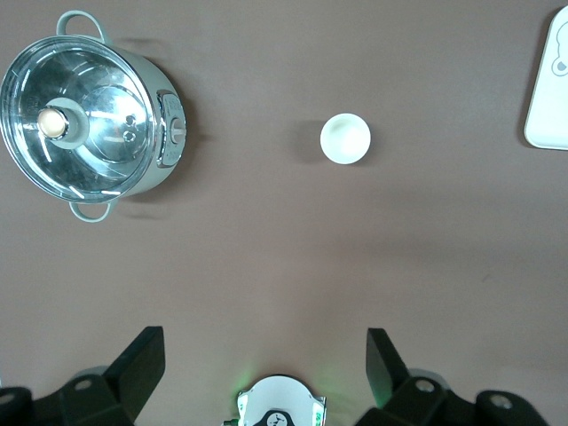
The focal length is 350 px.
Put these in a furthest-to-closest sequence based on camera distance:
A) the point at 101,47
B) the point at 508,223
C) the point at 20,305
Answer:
the point at 20,305, the point at 508,223, the point at 101,47

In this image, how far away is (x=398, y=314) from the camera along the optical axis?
68.4 cm

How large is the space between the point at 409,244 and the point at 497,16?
40.3 cm

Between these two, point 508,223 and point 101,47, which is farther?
point 508,223

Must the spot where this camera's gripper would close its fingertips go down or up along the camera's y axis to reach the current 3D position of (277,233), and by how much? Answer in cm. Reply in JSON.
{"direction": "up", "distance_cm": 2.9}

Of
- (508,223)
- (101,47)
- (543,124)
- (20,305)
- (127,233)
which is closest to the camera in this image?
(101,47)

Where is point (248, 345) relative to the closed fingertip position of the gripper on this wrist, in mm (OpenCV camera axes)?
(-72, 210, 562)

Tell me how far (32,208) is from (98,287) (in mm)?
206

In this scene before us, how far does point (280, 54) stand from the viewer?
0.59 metres

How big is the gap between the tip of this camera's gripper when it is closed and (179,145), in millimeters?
473

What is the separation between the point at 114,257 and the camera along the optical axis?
0.70 meters

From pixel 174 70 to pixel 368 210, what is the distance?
432 millimetres

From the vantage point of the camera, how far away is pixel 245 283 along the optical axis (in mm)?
693

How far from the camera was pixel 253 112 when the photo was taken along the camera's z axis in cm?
61.4

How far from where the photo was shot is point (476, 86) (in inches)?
22.70

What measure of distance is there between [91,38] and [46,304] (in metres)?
0.57

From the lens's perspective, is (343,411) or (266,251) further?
(343,411)

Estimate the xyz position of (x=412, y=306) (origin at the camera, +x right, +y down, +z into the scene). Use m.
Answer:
(0.248, 0.178, 0.678)

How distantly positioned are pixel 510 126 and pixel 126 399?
2.231ft

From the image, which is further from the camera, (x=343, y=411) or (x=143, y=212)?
(x=343, y=411)

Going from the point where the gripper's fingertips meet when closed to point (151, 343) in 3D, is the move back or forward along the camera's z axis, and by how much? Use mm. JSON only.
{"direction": "back", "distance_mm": 27}

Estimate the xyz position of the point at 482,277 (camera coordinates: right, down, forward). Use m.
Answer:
(0.374, 0.116, 0.653)

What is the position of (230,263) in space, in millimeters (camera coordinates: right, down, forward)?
(-112, 92, 685)

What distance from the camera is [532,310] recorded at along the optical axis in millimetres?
661

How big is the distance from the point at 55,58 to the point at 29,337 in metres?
0.62

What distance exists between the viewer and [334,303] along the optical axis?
0.69 meters

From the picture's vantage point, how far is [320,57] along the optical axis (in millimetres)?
584
